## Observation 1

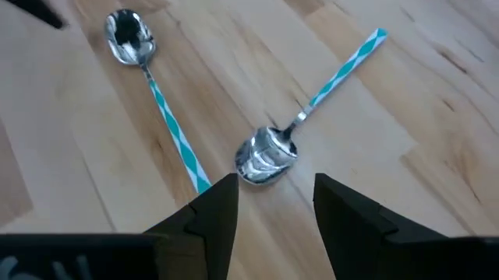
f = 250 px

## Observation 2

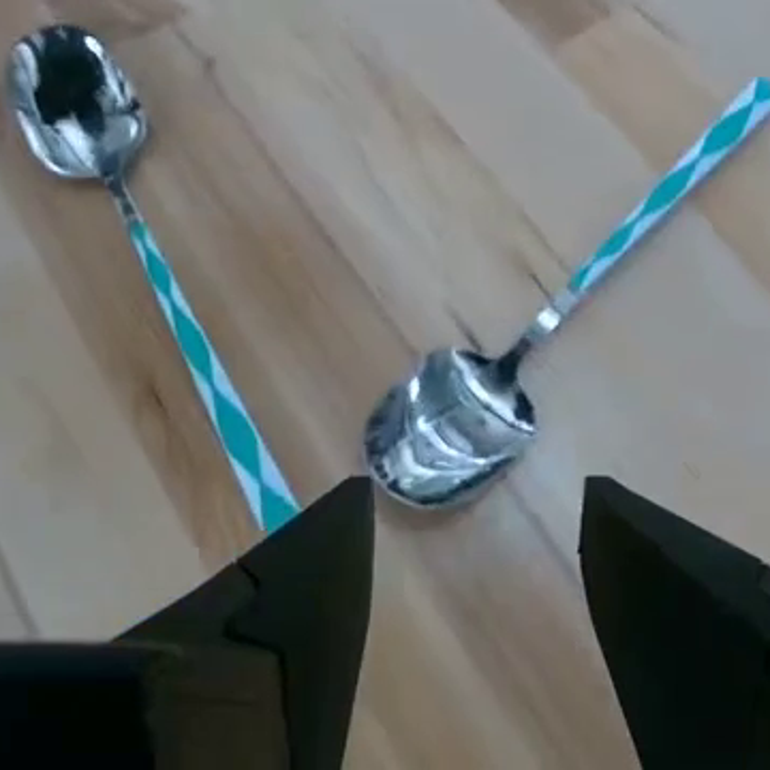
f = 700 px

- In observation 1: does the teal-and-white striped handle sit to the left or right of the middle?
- Right.
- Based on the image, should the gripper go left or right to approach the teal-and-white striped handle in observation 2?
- Right.
